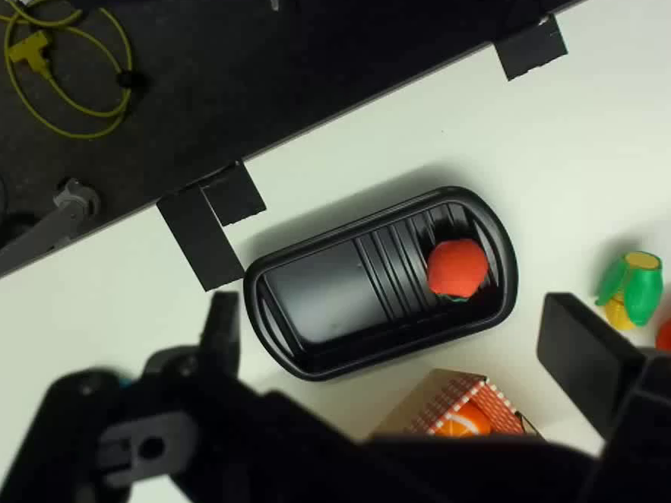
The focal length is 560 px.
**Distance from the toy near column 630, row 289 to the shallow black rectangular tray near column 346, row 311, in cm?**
Roughly 25.6 cm.

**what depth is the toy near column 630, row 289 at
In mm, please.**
Roughly 482 mm.

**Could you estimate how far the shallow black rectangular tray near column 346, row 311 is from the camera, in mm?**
Roughly 584 mm.

